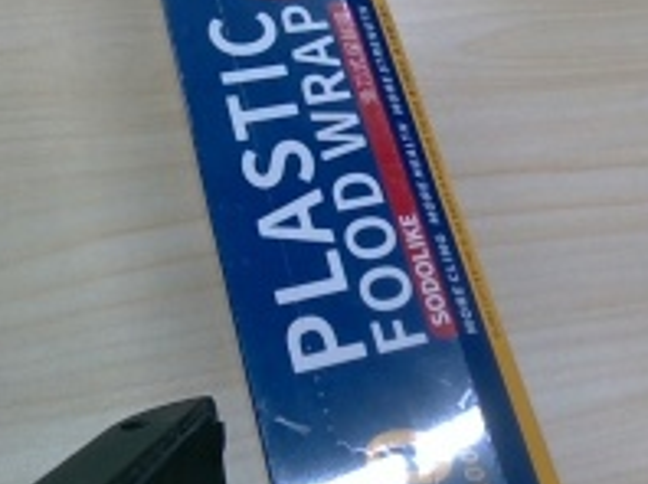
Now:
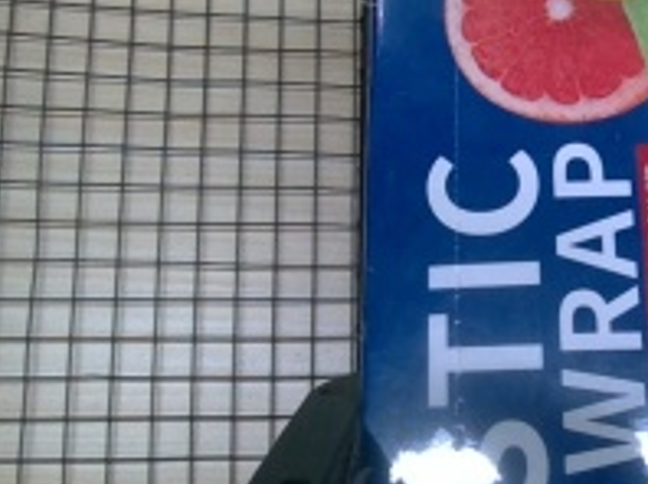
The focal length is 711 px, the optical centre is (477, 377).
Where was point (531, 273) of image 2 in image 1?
moved
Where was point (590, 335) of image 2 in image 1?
moved
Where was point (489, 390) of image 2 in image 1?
moved
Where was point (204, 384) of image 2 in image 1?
out of view
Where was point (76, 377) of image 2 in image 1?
out of view
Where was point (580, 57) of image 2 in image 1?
out of view
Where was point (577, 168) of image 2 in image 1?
moved
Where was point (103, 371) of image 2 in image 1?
out of view
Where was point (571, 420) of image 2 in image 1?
moved
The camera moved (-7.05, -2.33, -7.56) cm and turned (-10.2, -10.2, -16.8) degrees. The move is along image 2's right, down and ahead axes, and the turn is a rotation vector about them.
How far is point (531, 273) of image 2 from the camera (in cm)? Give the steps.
Same point in image 1: it moved, so can't triangulate
Depth by eye ≈ 8.3 cm
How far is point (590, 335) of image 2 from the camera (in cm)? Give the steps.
Same point in image 1: it moved, so can't triangulate
Depth by eye ≈ 8.1 cm
